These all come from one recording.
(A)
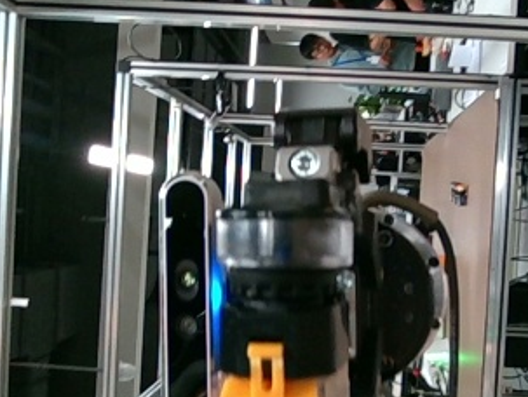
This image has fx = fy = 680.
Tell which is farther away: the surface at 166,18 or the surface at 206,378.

The surface at 166,18.

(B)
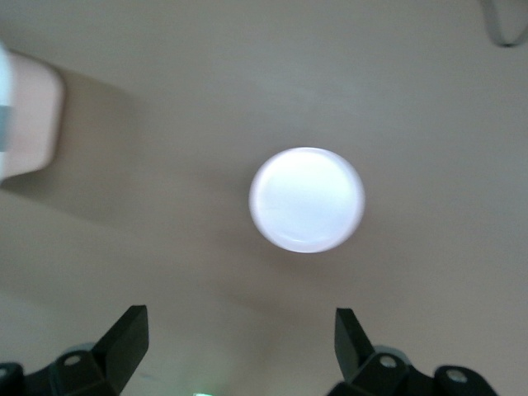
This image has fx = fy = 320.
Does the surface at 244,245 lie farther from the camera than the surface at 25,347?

No.

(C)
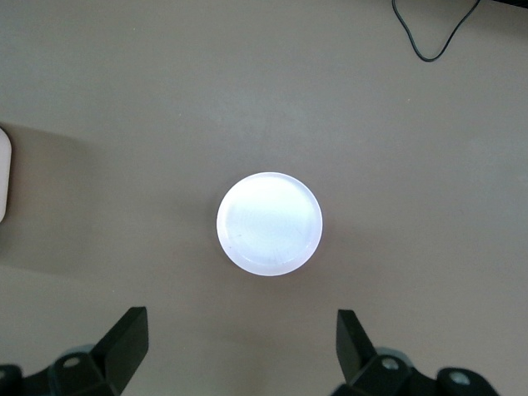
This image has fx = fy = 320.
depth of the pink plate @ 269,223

22.6 inches.

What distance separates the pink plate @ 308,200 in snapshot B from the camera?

21.9 inches.

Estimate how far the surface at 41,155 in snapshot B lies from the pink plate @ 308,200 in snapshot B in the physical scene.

18.5 inches.

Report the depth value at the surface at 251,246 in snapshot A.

6.7 inches.

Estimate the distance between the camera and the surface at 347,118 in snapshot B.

20.8 inches.

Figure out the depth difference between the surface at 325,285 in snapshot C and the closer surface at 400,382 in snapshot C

19.4 inches.

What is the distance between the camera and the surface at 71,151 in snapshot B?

23.1 inches.

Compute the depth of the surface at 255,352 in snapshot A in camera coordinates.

6.5 inches.

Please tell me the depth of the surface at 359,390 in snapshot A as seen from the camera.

8.5 inches.

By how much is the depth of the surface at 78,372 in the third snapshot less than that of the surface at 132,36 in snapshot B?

17.1 inches.

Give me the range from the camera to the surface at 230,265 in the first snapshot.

6.8 inches.

